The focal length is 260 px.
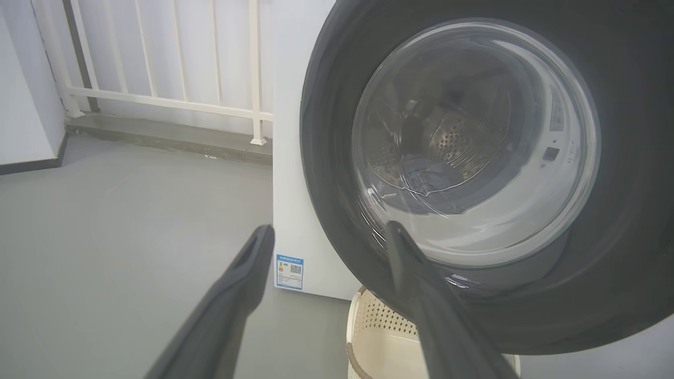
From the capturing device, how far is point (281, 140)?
462 millimetres

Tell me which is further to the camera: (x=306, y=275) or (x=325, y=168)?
(x=306, y=275)

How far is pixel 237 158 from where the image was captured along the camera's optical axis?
1206 millimetres

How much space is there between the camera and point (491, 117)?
415mm

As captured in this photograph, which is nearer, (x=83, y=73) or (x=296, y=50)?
(x=296, y=50)

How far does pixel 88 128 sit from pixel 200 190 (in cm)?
80.0

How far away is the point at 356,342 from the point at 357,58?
0.482 metres

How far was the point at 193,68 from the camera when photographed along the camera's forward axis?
1077mm

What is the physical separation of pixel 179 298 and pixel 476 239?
67.2cm

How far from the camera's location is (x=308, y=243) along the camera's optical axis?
55.6cm

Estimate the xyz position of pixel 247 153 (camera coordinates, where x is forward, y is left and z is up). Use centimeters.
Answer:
(117.2, 40.9, 13.3)

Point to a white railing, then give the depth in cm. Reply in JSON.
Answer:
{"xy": [158, 100], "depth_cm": 117.0}

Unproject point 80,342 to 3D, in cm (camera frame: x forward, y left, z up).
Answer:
(47.9, 51.5, -32.2)

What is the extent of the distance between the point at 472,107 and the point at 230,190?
2.955 feet

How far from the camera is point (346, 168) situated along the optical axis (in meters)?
0.457

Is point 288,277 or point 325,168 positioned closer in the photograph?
point 325,168

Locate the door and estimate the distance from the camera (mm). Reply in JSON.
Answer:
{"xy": [474, 158], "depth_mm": 450}

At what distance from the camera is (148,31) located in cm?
102.4

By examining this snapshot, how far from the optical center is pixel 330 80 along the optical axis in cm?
38.2
